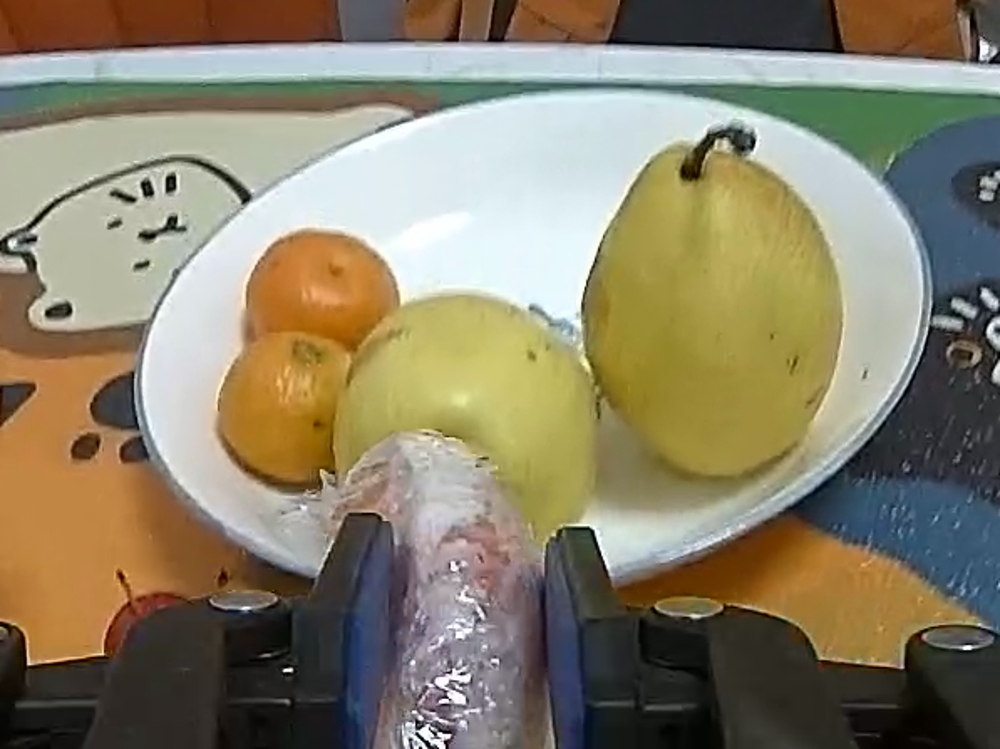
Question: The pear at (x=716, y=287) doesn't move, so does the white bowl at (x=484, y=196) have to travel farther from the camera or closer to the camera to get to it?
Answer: closer

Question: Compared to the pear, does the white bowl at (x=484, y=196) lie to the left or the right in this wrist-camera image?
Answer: left

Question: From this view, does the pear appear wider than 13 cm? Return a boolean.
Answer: false

